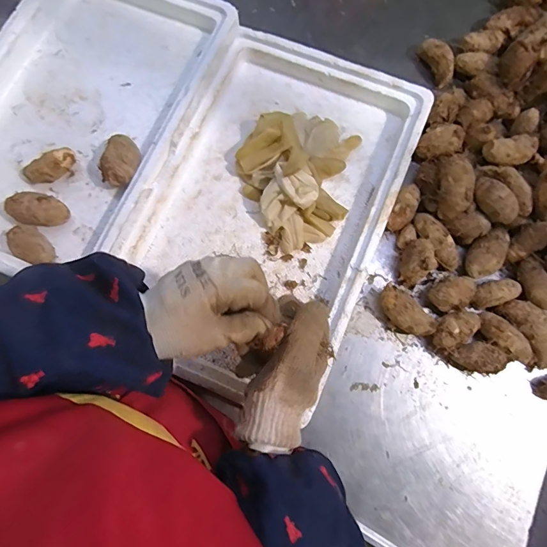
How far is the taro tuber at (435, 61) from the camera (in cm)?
58.0
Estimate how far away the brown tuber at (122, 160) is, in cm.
52.7
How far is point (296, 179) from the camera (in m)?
0.487
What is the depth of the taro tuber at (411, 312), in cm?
50.0
